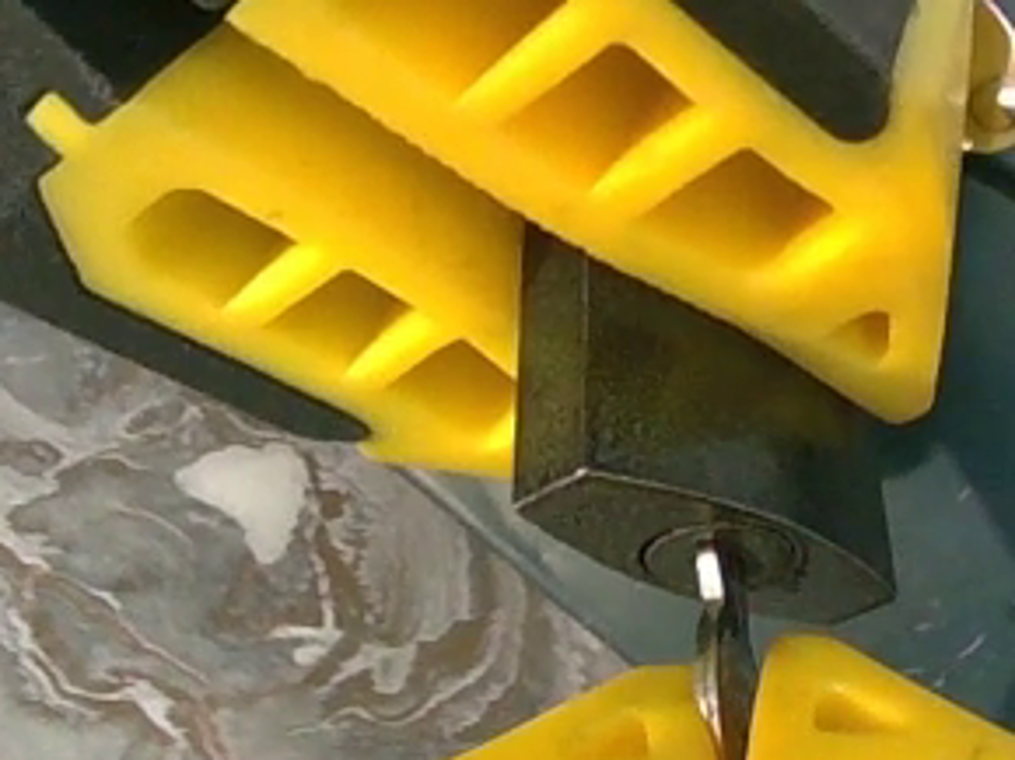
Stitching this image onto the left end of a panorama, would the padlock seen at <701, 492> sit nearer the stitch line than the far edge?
yes
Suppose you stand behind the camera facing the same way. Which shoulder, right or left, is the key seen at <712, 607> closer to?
right
